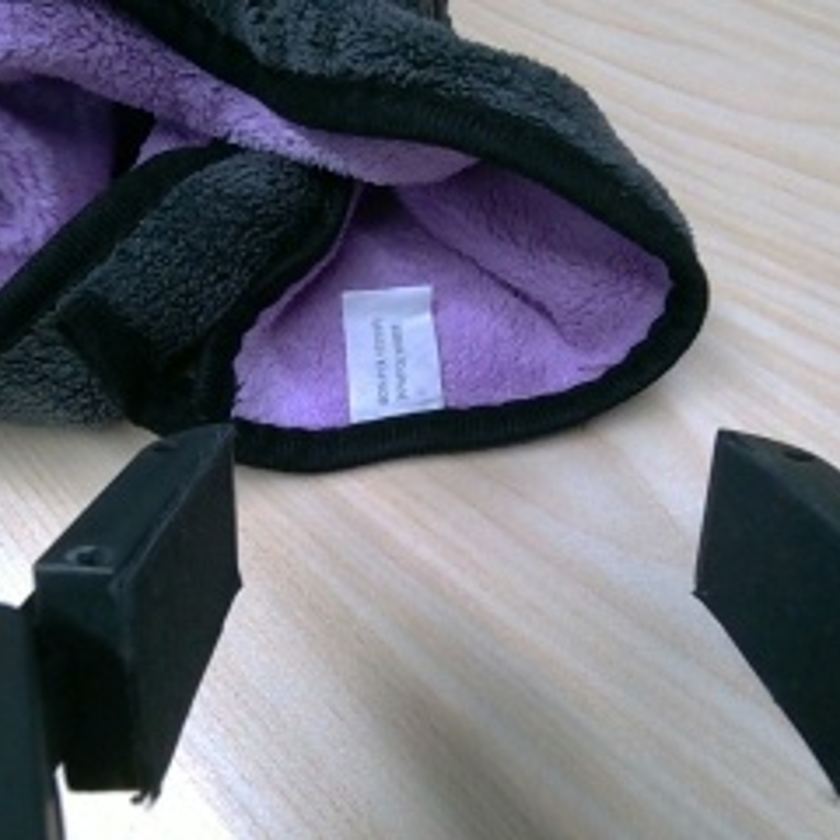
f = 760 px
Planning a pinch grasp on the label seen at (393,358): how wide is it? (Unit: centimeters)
1.9
